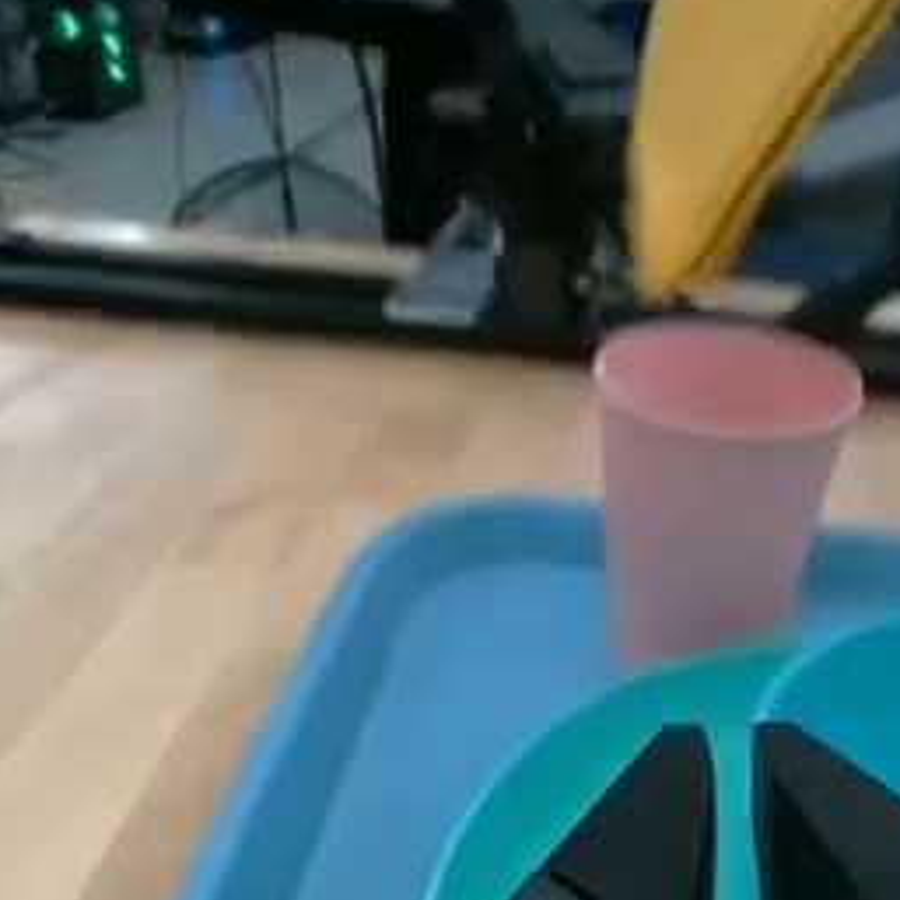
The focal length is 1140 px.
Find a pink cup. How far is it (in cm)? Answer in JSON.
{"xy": [726, 393], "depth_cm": 37.9}
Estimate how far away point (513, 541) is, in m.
0.444
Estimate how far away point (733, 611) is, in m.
0.355
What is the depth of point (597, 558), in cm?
44.7
